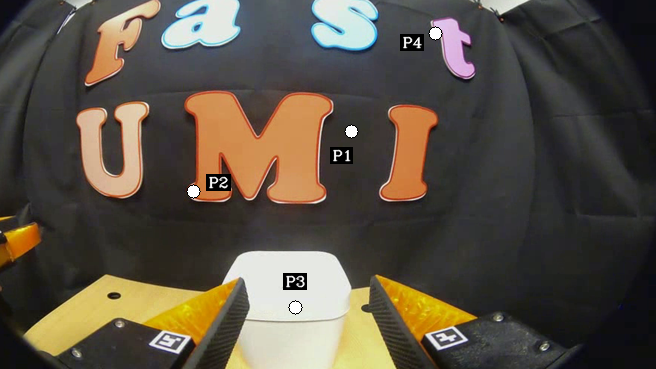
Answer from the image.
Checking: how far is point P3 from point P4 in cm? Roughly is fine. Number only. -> 88
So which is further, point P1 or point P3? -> point P1
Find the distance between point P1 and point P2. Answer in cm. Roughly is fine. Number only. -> 43
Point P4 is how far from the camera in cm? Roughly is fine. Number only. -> 57
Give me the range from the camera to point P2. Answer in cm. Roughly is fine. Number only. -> 53
